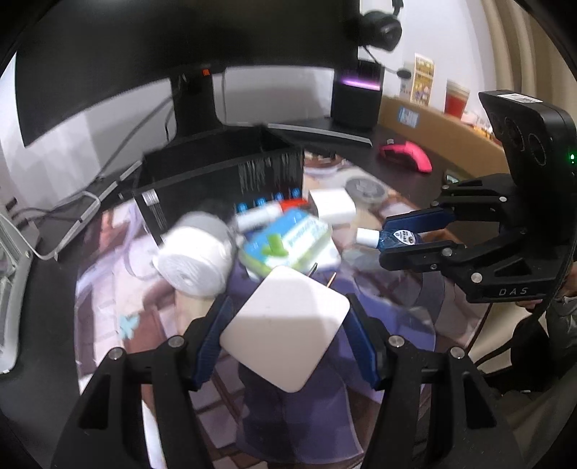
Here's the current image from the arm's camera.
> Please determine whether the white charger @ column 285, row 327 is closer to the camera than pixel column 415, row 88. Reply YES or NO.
YES
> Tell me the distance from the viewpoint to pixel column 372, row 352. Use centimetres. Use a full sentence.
The scene depth at pixel column 372, row 352 is 7.2 cm.
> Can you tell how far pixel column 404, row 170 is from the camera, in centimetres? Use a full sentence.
The z-distance from the camera to pixel column 404, row 170 is 36.1 cm.
